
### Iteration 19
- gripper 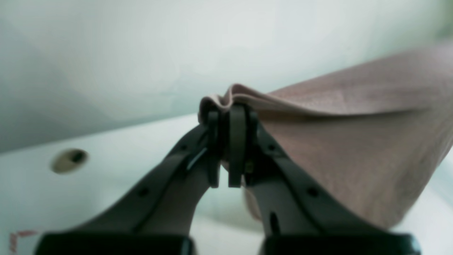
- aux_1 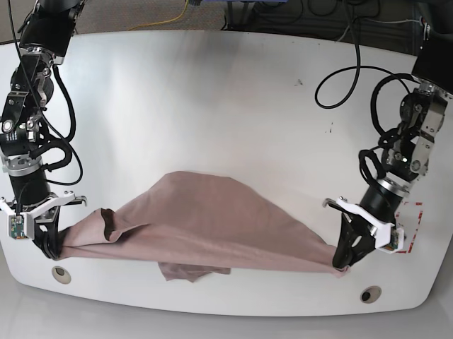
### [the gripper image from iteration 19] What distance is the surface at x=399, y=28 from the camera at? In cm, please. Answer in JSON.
{"estimate_cm": 71.7}


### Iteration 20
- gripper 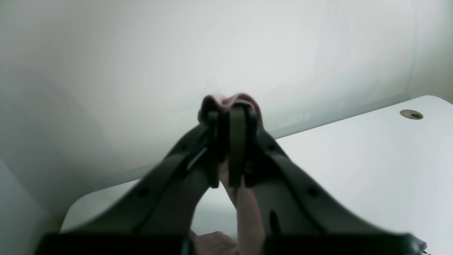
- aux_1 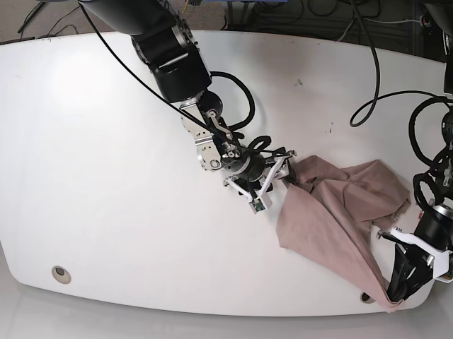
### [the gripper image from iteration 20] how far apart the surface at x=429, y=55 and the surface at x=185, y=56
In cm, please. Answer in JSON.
{"estimate_cm": 89.8}

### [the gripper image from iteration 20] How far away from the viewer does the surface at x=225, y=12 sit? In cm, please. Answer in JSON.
{"estimate_cm": 48.7}

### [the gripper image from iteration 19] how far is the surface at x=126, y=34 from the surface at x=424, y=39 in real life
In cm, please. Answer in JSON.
{"estimate_cm": 113.5}

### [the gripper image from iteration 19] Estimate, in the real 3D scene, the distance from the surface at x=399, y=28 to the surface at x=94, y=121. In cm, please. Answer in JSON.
{"estimate_cm": 109.2}

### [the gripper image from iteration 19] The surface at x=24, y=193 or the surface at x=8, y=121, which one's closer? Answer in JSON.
{"estimate": "surface at x=24, y=193"}

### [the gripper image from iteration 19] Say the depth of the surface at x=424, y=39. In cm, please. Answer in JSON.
{"estimate_cm": 79.9}

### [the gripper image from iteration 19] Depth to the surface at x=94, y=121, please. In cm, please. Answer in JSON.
{"estimate_cm": 51.8}

